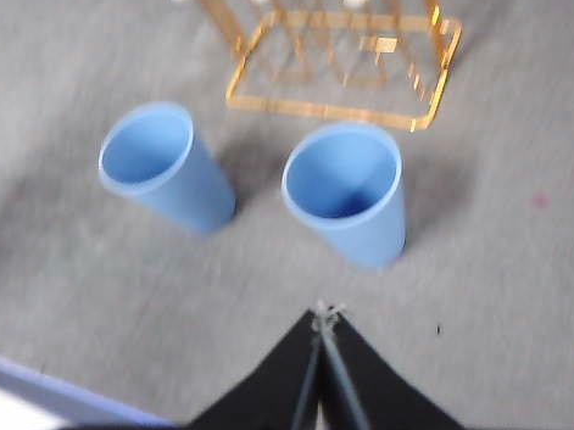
How far away does the rack seen at (330, 37) sit from the point where this was shot in mm?
about 585 millimetres

How far away does the spot at (94, 377) sit from the point where this was shot in mm?
about 486 millimetres

How far away does the spot at (229, 21) sit from the point where this was shot in mm?
about 563 millimetres

How far away does the spot at (279, 90) sit from the point where this was shot in mm?
about 573 millimetres

How far away does the spot at (195, 6) sit from the point where this was shot in mm?
about 686 millimetres

